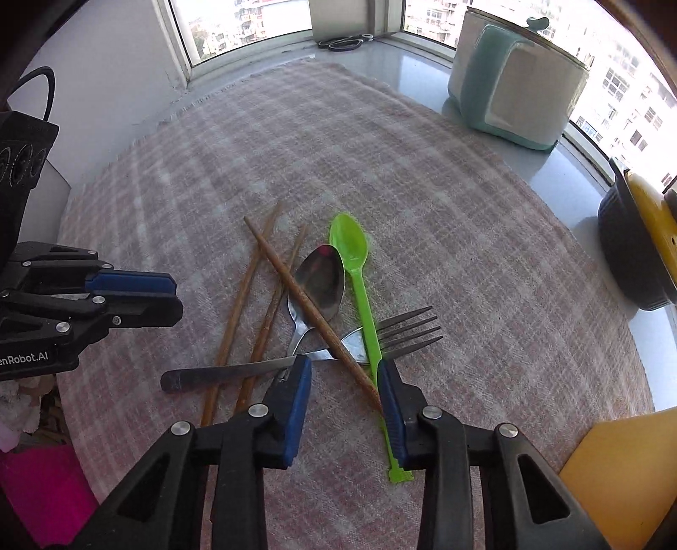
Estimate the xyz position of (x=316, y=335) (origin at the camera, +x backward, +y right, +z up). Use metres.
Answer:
(-0.154, -0.015, -0.025)

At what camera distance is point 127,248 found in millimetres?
186

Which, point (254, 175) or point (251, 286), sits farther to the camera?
point (254, 175)

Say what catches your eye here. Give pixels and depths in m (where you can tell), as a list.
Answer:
- checked cloth (423, 191): 0.191 m
- yellow lid (653, 210)
- metal fork (356, 345): 0.151 m
- green plastic spoon (353, 262): 0.164 m
- metal spoon (320, 284): 0.158 m

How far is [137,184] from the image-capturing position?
21.9cm

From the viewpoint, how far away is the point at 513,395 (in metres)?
0.14

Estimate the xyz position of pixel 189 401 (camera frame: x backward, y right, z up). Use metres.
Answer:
(-0.140, -0.100, -0.071)

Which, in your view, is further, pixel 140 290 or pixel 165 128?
pixel 165 128

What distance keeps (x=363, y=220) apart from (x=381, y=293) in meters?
0.06

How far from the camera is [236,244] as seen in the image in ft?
0.59

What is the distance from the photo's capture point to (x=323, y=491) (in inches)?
4.75

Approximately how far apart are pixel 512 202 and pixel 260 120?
0.28 meters

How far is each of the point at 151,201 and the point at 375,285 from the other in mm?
241

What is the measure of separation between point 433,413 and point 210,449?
0.07m

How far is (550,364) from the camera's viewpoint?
13.9cm

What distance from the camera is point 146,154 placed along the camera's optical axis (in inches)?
9.51

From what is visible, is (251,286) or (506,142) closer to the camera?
(251,286)

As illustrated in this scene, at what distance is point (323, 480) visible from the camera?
0.405 feet
